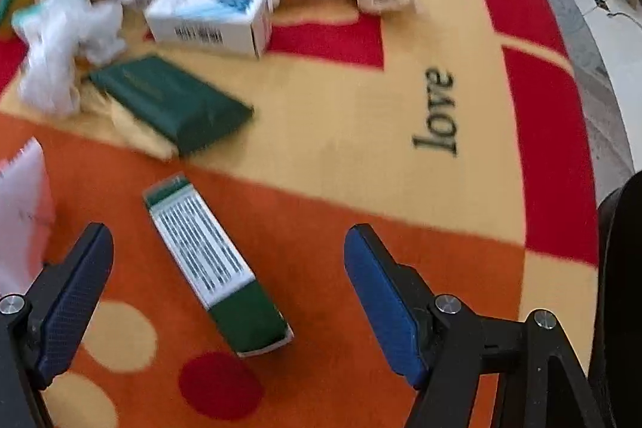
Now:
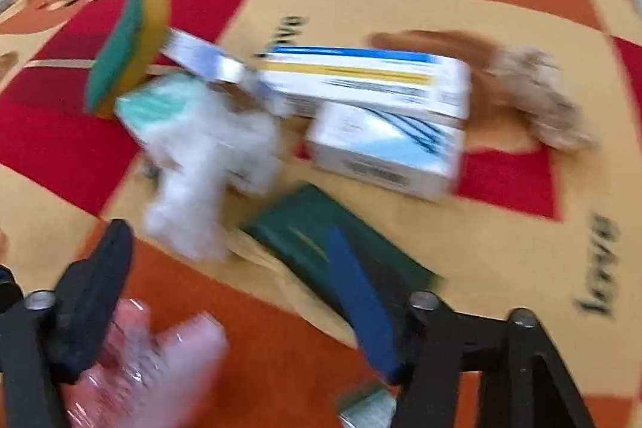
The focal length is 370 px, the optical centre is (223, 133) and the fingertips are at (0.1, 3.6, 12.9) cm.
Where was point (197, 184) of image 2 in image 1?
[51, 48]
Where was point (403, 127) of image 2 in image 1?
out of view
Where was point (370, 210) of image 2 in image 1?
[197, 68]
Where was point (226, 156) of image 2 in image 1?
[74, 26]
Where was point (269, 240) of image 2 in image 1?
[103, 81]
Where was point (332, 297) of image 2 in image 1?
[147, 117]
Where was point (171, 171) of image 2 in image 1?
[36, 43]
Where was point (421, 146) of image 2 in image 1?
[231, 7]
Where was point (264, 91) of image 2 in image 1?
out of view
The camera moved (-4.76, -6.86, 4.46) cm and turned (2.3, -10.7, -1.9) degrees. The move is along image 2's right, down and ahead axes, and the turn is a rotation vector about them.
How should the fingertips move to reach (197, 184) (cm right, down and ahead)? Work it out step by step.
Match in image 1: (51, 48)
Lens distortion: too large to triangulate
Estimated depth ≈ 16.4 cm
Right of the camera = (x - centre x) * depth / focal length = (197 - 223) * 16.4 / 370 = -1.2 cm
Down from the camera = (y - centre y) * depth / focal length = (184 - 133) * 16.4 / 370 = 2.3 cm
From the fingertips = (right, down, depth) - fingertips = (-1.2, 2.3, 16.4) - (0.1, 3.6, 12.9) = (-1.3, -1.3, 3.5) cm
Would the fingertips close on that exact spot? no
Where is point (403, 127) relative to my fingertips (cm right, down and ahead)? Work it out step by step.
Match in image 1: out of view, so can't triangulate
Estimated depth ≈ 16.2 cm
Right of the camera ≈ 8.6 cm
Down from the camera ≈ -0.3 cm
From the fingertips = (right, down, depth) - fingertips = (8.6, -0.3, 16.2) - (0.1, 3.6, 12.9) = (8.5, -3.9, 3.3) cm
Would the fingertips close on that exact spot? no
